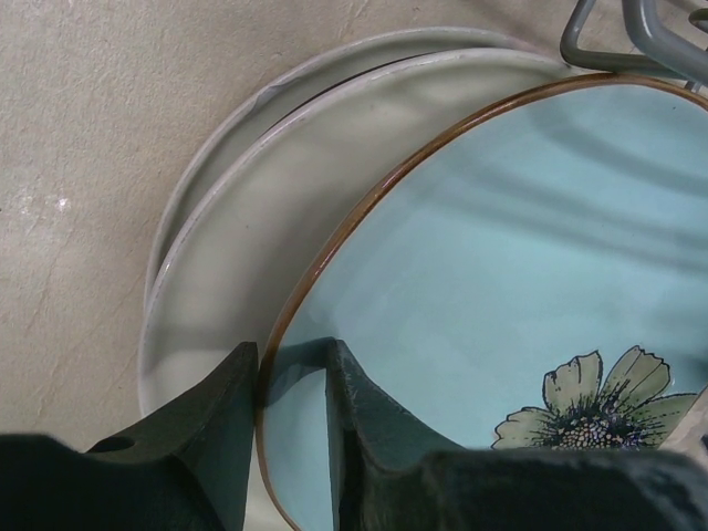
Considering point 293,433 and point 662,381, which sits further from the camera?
point 662,381

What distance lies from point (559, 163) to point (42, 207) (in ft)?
0.55

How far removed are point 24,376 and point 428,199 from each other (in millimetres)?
167

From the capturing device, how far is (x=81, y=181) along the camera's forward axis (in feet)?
0.50

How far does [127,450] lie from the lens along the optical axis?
0.07 metres

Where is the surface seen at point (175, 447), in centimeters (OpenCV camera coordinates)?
(-2.6, 2.7, 6.7)

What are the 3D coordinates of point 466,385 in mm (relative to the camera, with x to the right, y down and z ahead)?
(43, 46, 185)

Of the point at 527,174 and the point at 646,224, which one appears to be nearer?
the point at 527,174

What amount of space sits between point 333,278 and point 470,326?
6.2cm

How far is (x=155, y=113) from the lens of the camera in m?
0.15

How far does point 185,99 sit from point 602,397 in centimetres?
20.4

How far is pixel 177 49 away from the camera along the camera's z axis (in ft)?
0.48

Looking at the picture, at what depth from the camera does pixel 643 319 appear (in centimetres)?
19.5

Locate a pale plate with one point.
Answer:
(242, 232)

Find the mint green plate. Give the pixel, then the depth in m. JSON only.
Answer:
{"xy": [529, 245], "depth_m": 0.162}

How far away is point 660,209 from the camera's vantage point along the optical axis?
167mm

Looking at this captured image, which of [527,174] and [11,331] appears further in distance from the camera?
[11,331]

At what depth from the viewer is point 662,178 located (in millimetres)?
158

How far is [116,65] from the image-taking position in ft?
0.47
